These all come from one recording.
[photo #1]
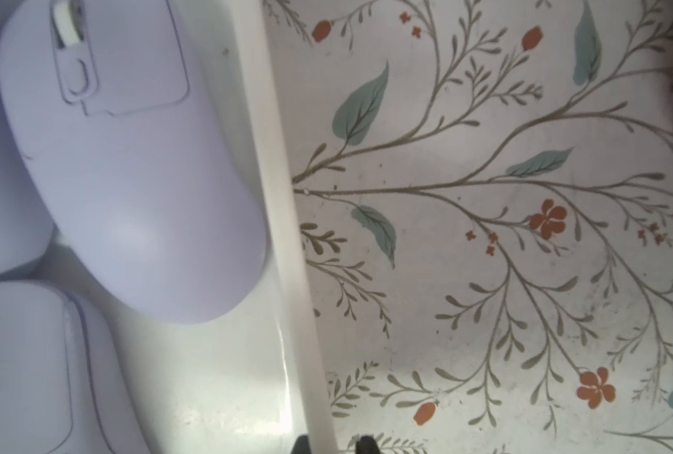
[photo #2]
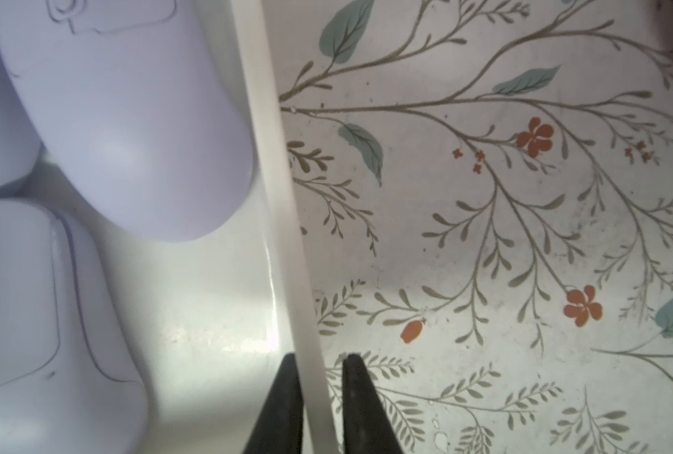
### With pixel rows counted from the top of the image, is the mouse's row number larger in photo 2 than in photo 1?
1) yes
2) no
2

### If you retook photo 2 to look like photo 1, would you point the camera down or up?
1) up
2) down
1

